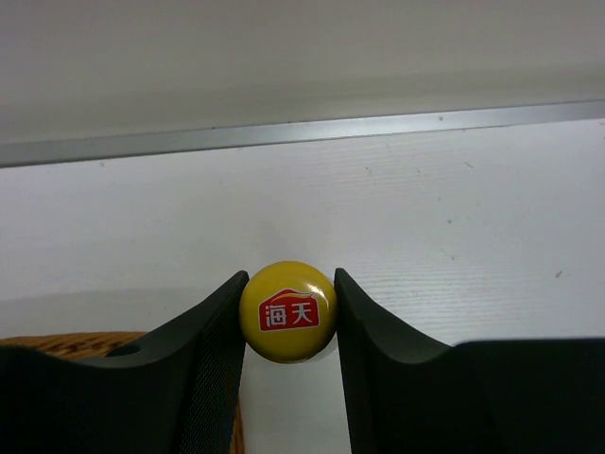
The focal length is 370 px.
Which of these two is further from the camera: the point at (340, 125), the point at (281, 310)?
Of the point at (340, 125) and the point at (281, 310), the more distant from the viewpoint is the point at (340, 125).
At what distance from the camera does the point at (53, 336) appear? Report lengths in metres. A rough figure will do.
The depth at the point at (53, 336) is 0.25 meters.
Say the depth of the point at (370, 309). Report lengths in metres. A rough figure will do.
In this image, the depth of the point at (370, 309) is roughly 0.10 meters.
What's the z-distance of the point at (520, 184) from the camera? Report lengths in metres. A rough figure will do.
The distance between the camera and the point at (520, 184) comes out to 0.33 meters.
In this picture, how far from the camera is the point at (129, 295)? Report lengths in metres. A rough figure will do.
In camera coordinates, the point at (129, 295) has a depth of 0.32 meters.
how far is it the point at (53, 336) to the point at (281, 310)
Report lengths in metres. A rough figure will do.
Measured point to point, the point at (53, 336) and the point at (281, 310) are 0.22 meters apart.
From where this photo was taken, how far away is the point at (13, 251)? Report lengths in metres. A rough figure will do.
From the lens, the point at (13, 251) is about 0.33 meters away.
